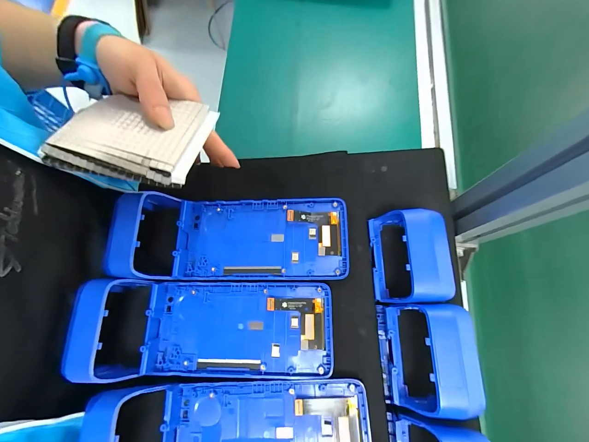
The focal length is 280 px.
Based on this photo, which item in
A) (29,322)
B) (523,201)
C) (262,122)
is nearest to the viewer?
(523,201)

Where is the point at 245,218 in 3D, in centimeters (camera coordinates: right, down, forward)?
(-5.1, -0.2, 29.2)

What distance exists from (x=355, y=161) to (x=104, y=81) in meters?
0.274

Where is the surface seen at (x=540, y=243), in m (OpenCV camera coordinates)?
(0.471, 0.044, 0.541)

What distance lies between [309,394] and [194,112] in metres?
0.273

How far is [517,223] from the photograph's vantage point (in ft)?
0.771

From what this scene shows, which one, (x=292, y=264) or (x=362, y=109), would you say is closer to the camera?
(x=292, y=264)

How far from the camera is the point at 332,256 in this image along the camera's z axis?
272 mm

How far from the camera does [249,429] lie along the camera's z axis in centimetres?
23.6

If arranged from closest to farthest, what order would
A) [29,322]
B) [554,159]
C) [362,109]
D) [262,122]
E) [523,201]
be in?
1. [554,159]
2. [523,201]
3. [29,322]
4. [362,109]
5. [262,122]

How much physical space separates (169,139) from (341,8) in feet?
1.366

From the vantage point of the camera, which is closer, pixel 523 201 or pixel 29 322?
pixel 523 201

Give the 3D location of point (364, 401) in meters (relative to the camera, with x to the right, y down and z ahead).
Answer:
(0.058, 0.150, 0.235)

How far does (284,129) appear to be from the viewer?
0.830 metres

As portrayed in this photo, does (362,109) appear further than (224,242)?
Yes

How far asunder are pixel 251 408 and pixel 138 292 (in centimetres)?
15.3

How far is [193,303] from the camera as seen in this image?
0.269 m

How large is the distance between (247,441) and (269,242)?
169 millimetres

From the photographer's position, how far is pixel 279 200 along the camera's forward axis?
0.289 meters

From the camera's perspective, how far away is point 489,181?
23.7 centimetres

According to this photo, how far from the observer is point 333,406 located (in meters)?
0.232

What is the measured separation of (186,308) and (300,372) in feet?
0.393

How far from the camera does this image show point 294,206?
0.949 feet
